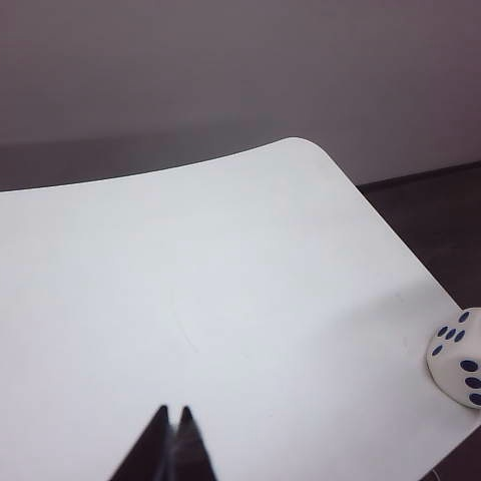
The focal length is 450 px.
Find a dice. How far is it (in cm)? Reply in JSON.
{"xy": [478, 357], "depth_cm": 46.8}
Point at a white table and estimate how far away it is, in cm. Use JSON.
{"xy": [139, 302], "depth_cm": 46.1}
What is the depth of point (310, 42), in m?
1.023
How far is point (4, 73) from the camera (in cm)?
75.4
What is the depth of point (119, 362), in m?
0.415
